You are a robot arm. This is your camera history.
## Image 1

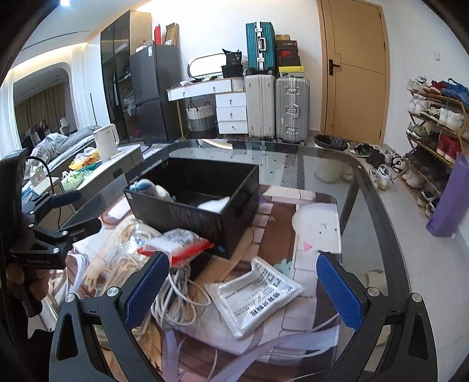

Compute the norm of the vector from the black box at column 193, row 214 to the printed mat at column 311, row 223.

0.172 m

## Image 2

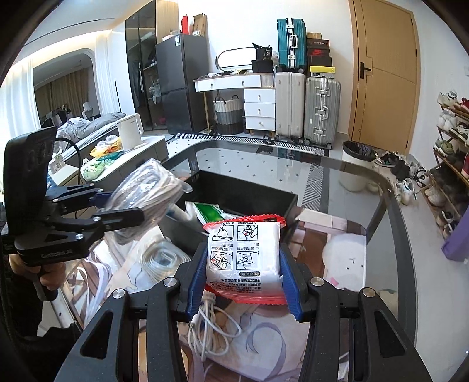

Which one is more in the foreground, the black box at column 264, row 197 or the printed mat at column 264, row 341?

the printed mat

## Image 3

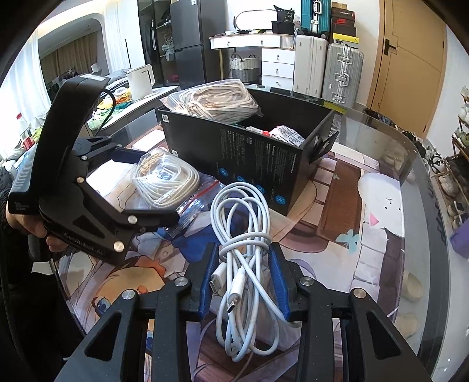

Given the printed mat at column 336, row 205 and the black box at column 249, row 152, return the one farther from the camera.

the printed mat

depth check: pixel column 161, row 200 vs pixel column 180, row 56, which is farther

pixel column 180, row 56

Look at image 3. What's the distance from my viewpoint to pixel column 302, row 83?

1.435 m

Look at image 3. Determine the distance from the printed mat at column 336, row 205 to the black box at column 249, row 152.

0.109 m

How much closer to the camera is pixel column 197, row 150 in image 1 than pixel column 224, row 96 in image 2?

1.523 m

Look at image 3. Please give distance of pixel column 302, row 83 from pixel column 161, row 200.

1.864 m

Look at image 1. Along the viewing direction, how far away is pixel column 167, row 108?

1.947 m

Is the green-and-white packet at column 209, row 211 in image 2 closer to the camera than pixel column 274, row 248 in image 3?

nope

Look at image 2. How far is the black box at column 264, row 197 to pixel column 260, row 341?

0.198 m

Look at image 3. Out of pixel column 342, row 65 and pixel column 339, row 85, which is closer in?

pixel column 342, row 65

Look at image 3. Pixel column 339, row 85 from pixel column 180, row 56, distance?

1.986 m

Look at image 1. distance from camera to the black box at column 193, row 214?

0.189 m

